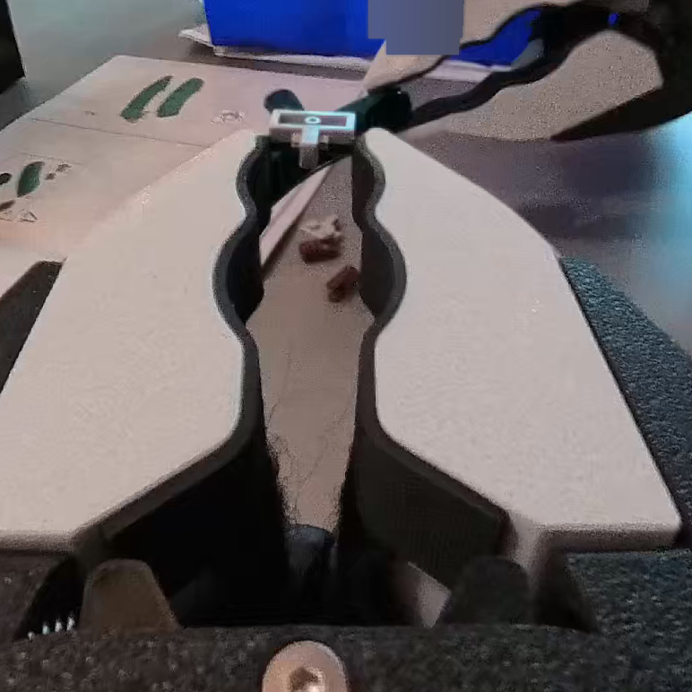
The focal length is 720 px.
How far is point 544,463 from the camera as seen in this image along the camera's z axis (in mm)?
74

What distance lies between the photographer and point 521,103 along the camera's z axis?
23.7 cm

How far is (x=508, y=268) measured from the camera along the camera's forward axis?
0.093 m

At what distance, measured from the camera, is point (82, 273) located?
3.60 inches

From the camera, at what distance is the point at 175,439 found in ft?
0.245

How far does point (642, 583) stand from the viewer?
6.7 cm

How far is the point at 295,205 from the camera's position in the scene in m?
0.304

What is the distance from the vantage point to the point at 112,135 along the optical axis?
0.350m

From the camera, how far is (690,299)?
0.865 feet

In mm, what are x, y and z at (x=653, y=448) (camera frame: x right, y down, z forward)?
(29, 8, 76)
